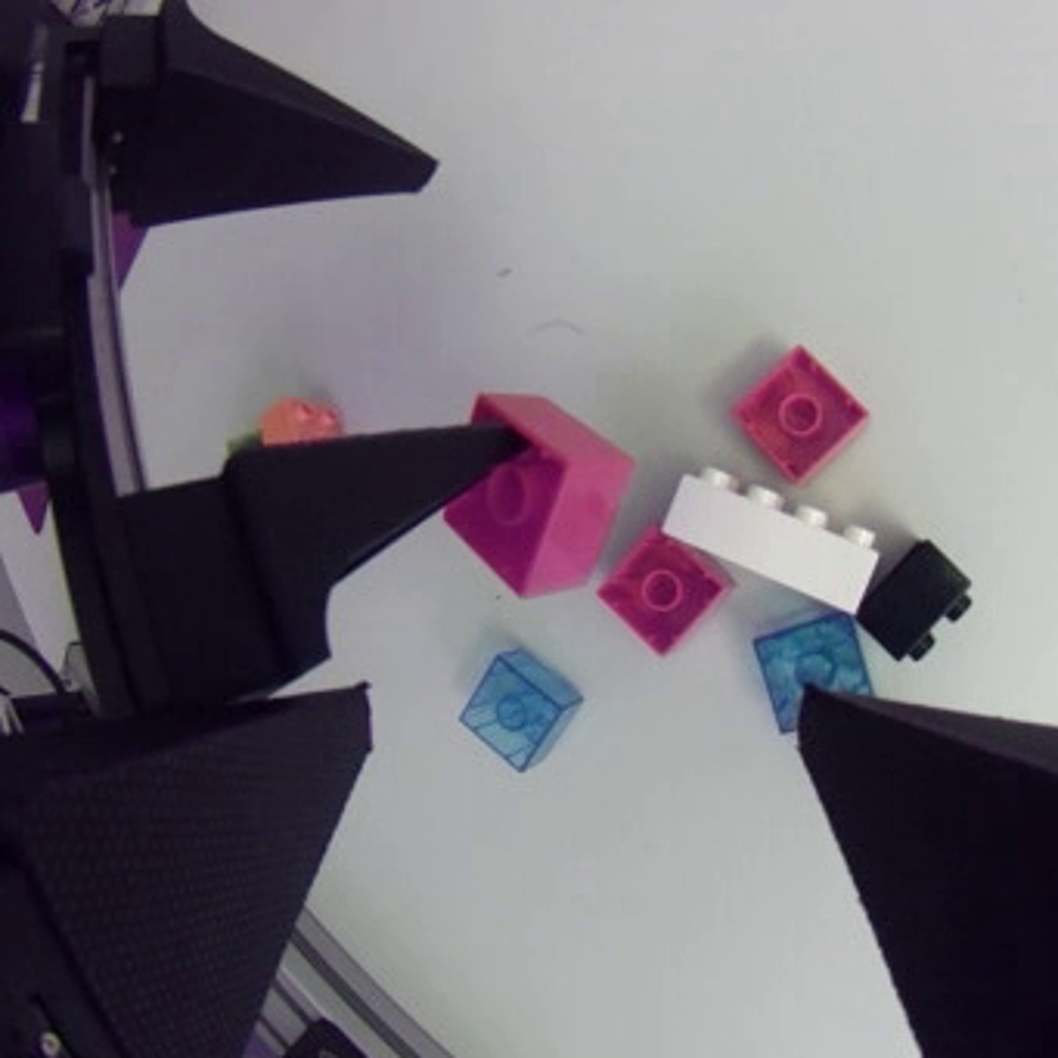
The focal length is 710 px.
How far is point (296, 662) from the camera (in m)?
0.085
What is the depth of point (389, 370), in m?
0.294
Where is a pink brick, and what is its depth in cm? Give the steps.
Location: (535, 516)
Opposite edges: (499, 576), (564, 414)
Apparent size = sqrt((564 - 499)^2 + (576 - 414)^2) = 175 px
Actual size ≈ 3.6 cm
Depth = focal length * actual size / apparent size = 710 * 3.6 / 175 = 14.6 cm
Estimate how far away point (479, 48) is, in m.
0.285
